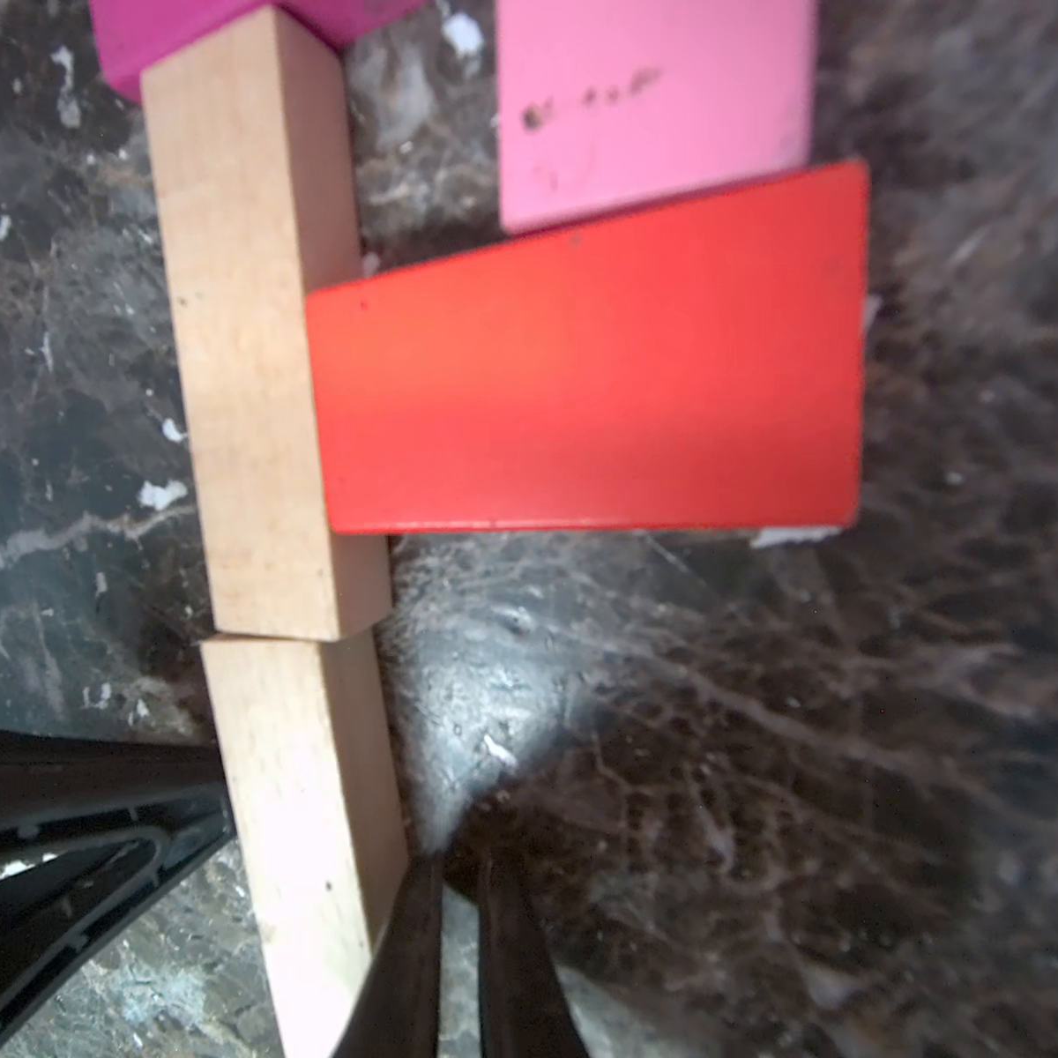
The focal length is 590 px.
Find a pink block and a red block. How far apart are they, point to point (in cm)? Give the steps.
Pink block: pixel (653, 97), depth ≈ 5.6 cm
Red block: pixel (613, 372), depth ≈ 6.2 cm
Gap in the image plane ≈ 2.3 cm
Depth gap = 6.2 − 5.6 = 0.6 cm
Straight-line distance = √(gap in the image plane² + depth gap²) = √(2.3² + 0.6²) = 2.4 cm
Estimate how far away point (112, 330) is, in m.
0.114
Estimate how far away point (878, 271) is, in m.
0.062
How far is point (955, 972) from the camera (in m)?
0.070
